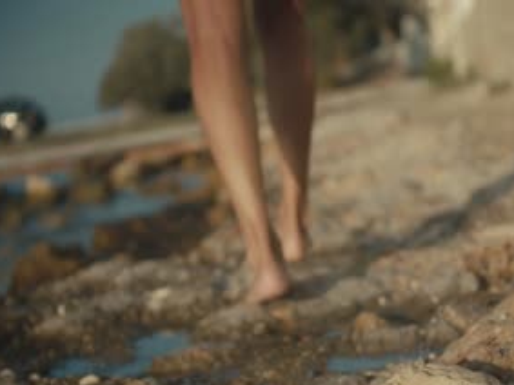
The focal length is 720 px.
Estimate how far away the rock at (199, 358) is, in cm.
169.8
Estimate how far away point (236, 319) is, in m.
1.90
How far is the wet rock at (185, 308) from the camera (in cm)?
217.8
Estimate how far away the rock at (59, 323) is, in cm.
209.4
